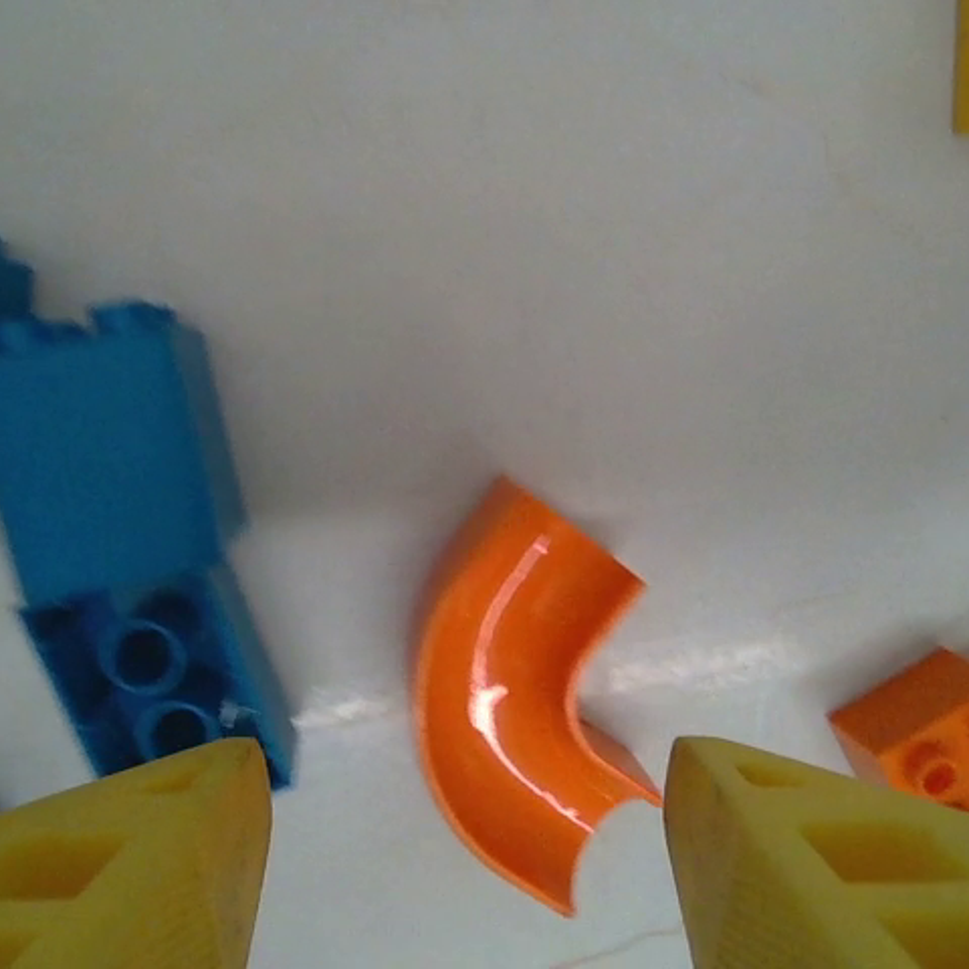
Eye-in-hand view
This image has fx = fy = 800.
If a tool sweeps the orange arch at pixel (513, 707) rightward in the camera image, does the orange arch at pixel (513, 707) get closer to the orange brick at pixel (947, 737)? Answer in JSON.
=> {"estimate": "yes"}
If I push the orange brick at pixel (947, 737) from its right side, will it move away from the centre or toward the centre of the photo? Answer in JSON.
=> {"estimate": "toward the centre"}
